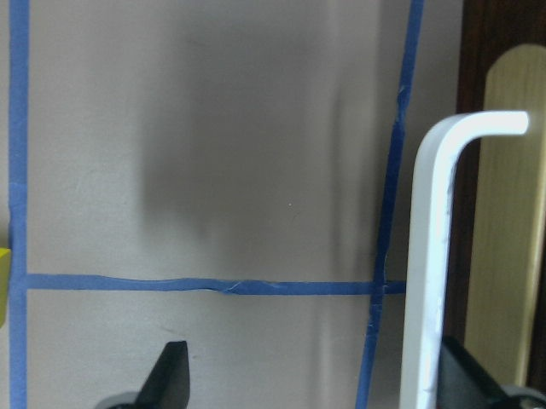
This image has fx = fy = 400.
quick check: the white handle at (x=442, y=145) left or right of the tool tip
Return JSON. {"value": "right"}
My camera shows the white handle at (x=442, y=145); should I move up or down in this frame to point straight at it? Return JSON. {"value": "up"}
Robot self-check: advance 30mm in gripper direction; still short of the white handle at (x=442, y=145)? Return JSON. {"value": false}
